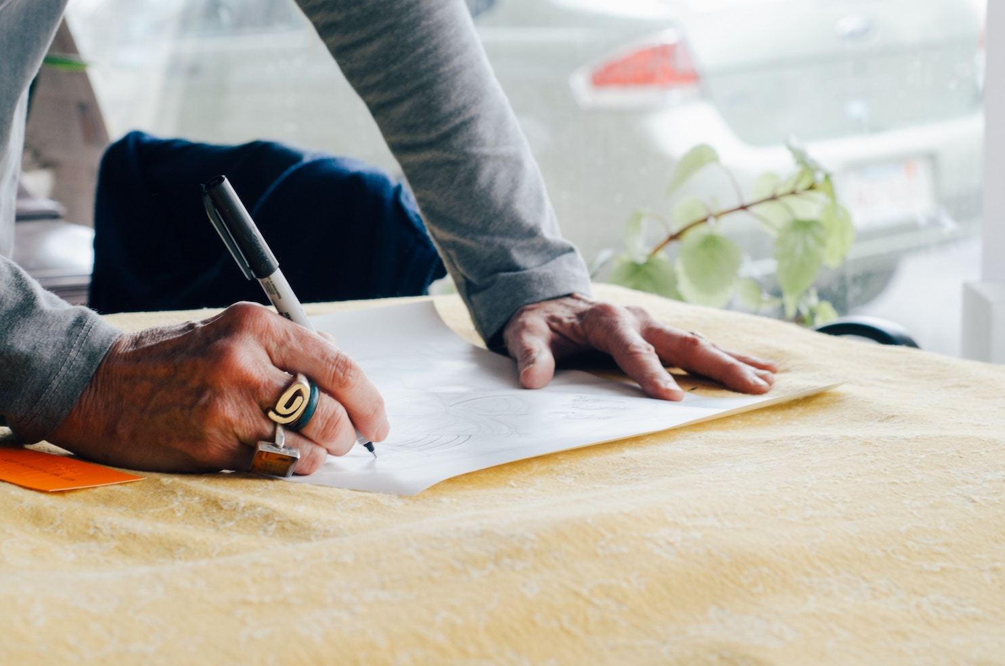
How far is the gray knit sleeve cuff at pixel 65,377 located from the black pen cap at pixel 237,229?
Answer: roughly 0.107m
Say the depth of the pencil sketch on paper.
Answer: roughly 0.765m
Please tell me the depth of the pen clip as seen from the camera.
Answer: roughly 0.719m
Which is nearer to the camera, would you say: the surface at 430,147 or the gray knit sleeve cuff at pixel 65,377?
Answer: the gray knit sleeve cuff at pixel 65,377
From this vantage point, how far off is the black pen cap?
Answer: roughly 0.714m
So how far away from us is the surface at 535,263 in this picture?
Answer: roughly 0.922m
